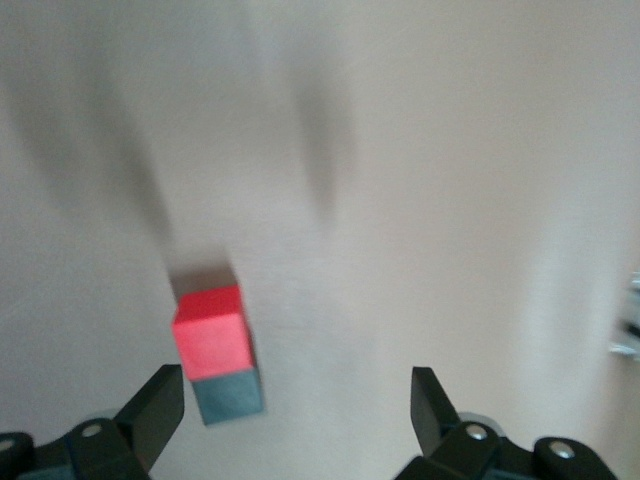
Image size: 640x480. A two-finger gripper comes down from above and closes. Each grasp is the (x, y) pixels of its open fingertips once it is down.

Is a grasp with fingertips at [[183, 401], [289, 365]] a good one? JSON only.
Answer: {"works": true}

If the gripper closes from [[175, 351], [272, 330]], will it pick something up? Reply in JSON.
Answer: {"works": true}

